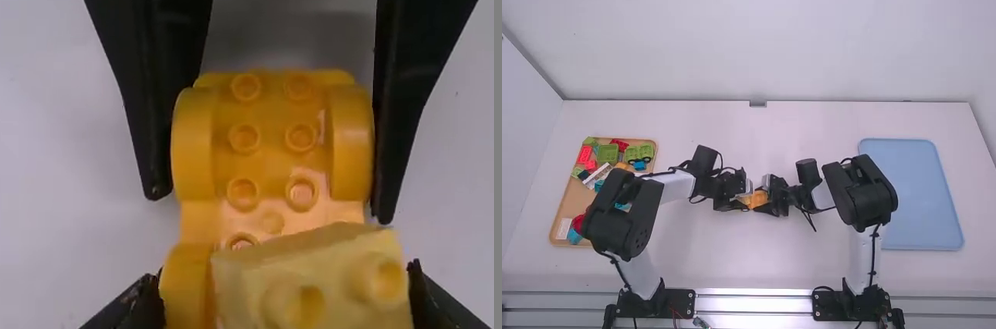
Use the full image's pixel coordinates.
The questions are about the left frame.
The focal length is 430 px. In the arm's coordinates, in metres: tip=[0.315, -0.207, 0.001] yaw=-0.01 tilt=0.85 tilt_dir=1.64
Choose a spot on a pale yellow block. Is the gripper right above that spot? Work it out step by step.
Pale yellow block: pixel (317, 327)
Where the gripper would land: (274, 298)
Error right in the picture ≈ 0.009 m
Error up in the picture ≈ -0.005 m
Picture right, in the arm's axes = (cos(yaw), sin(yaw)) = (cos(-0.01), sin(-0.01)) = (1.000, -0.010)
Picture up, in the arm's axes = (-sin(yaw), cos(yaw)) = (0.010, 1.000)
Move = error right × picture right + error up × picture up = 0.009 × (1.000, -0.010) + (-0.005) × (0.010, 1.000) = (0.009, -0.005) m
Goal = tip + move = (0.315, -0.207) + (0.009, -0.005) = (0.324, -0.212) m
Distance to move = √(0.009² + (-0.005)²) = 0.010 m
Lined up (within 0.02 m)? 0.010 < 0.02, so yes
